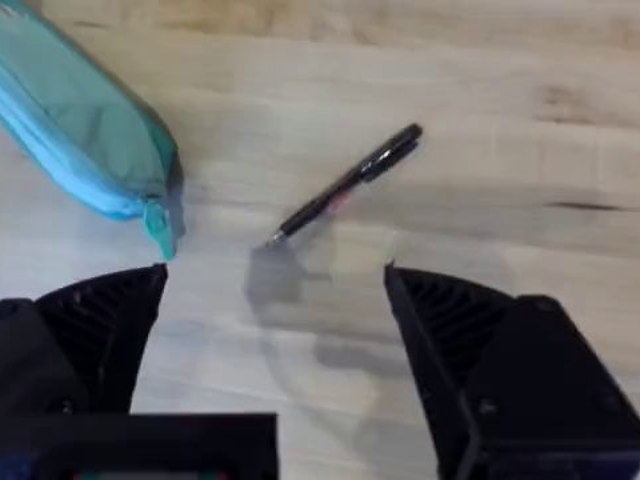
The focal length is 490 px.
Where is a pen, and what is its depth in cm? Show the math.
Position in the image: (352, 180)
Endpoints: (274, 243), (421, 129)
Size in the image = sqrt((421 - 274)^2 + (243 - 129)^2) = 186 px
Physical size ≈ 13.8 cm
Distance from the camera = focal length * physical size / size in the image = 490 * 13.8 / 186 = 36.4 cm
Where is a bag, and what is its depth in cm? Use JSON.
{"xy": [52, 108], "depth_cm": 30.9}
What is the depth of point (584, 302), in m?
0.352
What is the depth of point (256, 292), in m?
0.384
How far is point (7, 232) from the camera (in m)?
0.411
